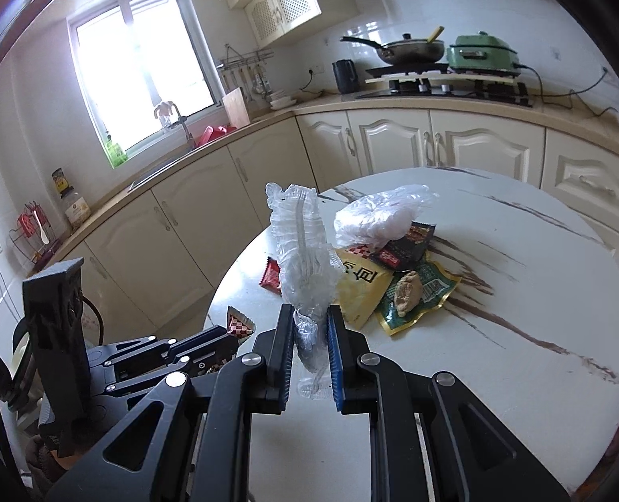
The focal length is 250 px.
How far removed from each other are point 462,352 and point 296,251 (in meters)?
0.171

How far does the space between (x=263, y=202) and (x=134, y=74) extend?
57.25 inches

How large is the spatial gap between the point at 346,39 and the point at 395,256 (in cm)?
92.3

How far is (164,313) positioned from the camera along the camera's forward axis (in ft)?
3.987

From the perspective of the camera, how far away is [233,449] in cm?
4.2

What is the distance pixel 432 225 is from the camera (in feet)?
0.934

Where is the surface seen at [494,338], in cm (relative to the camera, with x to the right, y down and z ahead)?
(16.6, 7.9, 16.6)

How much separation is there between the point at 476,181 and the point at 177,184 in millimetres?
1187

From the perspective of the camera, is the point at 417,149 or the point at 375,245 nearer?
the point at 375,245

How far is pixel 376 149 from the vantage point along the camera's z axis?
1.001 meters

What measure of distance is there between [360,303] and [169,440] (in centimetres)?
20.8

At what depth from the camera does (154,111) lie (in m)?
1.113

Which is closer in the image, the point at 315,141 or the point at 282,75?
the point at 315,141

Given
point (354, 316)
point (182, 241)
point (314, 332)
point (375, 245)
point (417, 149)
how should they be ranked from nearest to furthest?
1. point (314, 332)
2. point (354, 316)
3. point (375, 245)
4. point (417, 149)
5. point (182, 241)

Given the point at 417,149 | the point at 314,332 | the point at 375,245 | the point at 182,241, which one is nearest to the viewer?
the point at 314,332

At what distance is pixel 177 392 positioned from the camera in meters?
0.058

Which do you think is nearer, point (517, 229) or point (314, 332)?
point (314, 332)

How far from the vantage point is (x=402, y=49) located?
0.699 m

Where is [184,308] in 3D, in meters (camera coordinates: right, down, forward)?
(-0.733, 0.341, 1.290)

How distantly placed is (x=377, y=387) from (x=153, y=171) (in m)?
1.590

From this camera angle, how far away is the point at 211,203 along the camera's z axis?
1.196 metres

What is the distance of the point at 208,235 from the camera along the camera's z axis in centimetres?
125.2

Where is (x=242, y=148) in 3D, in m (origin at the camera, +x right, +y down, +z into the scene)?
(-0.350, -0.540, 1.188)
